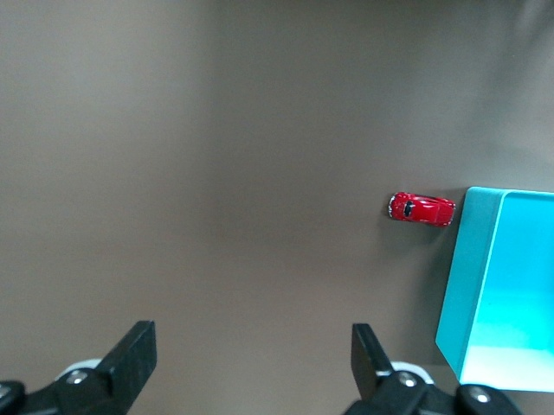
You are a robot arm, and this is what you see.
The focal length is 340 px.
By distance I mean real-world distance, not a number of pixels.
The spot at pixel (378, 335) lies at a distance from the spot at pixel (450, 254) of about 17.9 cm.
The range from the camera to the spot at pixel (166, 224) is 51.2 cm.
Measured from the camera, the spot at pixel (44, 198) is 49.5 cm away.
